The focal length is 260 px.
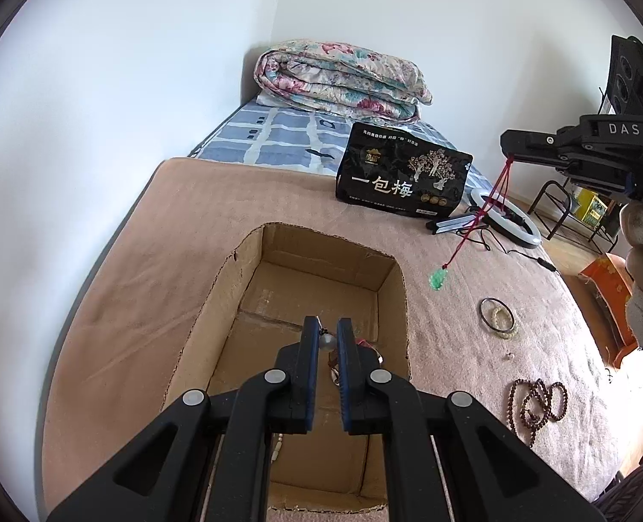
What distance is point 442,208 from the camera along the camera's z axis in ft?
1.54

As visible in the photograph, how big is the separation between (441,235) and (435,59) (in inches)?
54.31

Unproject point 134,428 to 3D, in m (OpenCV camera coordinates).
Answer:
(-0.171, 0.153, 0.156)

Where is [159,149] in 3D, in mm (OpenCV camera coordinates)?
(-315, -215, 407)

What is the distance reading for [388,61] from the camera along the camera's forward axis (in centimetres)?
80.2

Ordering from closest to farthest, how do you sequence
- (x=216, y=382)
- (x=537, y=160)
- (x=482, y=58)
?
(x=537, y=160) → (x=216, y=382) → (x=482, y=58)

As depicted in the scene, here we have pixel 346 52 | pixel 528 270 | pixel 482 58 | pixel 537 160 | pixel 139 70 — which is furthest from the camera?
pixel 482 58

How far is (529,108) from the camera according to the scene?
1.21 metres

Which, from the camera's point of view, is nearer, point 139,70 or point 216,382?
point 216,382

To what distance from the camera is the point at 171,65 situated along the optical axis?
33.0 cm

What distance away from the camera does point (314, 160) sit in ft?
1.94

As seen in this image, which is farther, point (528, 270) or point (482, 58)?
point (482, 58)

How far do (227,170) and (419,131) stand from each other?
3.531ft

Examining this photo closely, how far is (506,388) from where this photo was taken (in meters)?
0.26

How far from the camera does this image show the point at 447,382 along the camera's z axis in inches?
10.15

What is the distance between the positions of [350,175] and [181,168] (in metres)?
0.32

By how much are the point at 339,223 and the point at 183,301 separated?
266mm

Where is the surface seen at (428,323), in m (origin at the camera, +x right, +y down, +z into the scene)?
(0.138, 0.081, 0.315)

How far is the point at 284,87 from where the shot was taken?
33.63 inches

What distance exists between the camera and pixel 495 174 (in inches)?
64.75

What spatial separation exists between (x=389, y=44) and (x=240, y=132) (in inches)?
43.66

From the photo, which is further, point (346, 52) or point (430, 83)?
point (430, 83)

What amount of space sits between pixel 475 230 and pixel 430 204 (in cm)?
15.4
